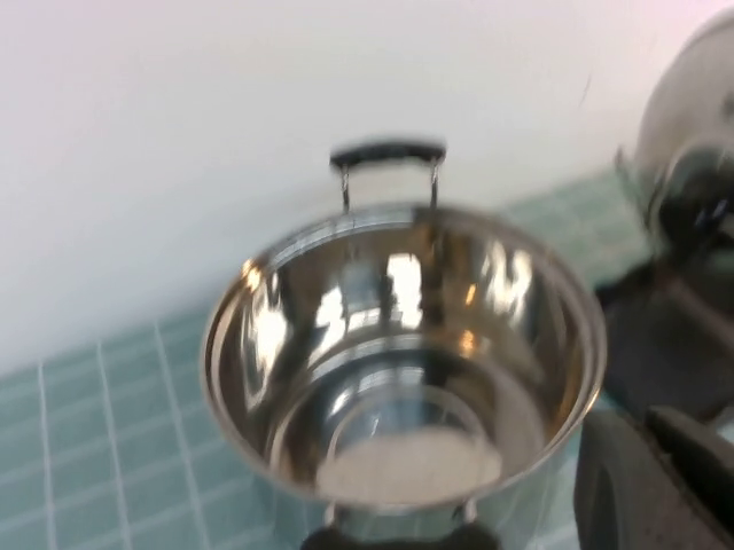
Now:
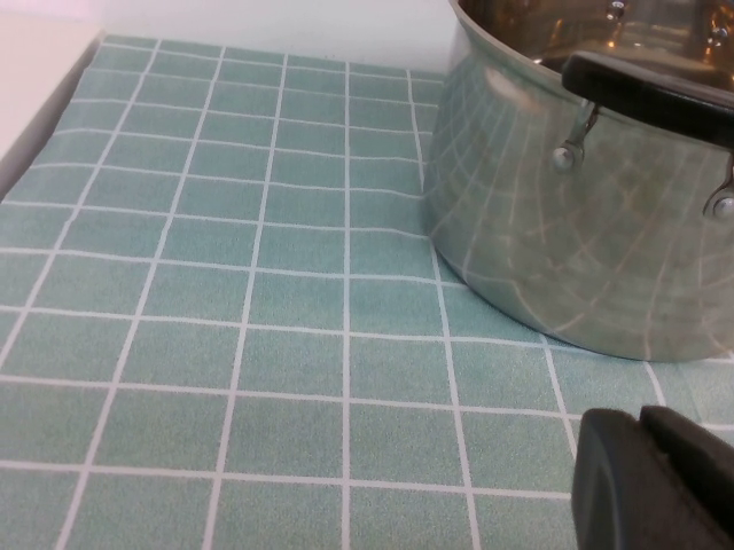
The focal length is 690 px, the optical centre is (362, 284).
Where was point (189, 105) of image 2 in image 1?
[25, 454]
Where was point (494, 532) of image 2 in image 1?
out of view
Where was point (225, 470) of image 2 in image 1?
out of view
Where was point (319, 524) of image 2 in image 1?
out of view
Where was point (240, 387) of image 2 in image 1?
out of view
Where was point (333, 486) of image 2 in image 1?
out of view
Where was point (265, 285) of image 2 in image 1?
out of view
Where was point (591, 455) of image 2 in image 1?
on the gripper
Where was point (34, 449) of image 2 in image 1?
out of view
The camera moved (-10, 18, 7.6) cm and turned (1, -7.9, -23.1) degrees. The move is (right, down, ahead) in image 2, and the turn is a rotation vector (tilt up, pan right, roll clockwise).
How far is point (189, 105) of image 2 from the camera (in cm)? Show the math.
In image 1: (25, 454)
Lens distortion: small
With the camera's turn undone = (25, 454) rotated by (-1, 7.9, 23.1) degrees = (94, 336)
Parallax in y = 336 - 105 = 231 px
Pixels from centre = 336 - 284 = 52 px
Depth = (focal length * move down - pixels from centre * move ahead) / parallax = (690 * 18 - 52 * 7.6) / 231 = (12420 - 395.2) / 231 = 12024.8 / 231 = 52.1 cm
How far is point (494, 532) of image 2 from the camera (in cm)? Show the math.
In image 1: out of view, so can't triangulate
Depth ≈ 28.2 cm
